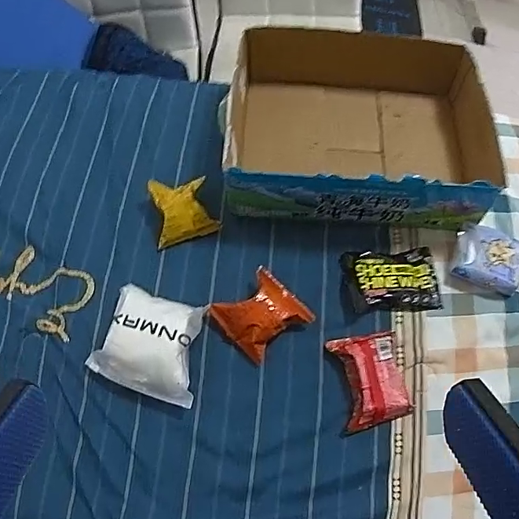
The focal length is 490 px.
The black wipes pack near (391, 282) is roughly 0.063 m across.
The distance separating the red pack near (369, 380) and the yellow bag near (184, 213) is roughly 0.263 m.
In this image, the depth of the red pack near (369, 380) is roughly 0.444 m.
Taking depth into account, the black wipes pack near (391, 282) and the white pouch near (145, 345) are 0.264 m apart.
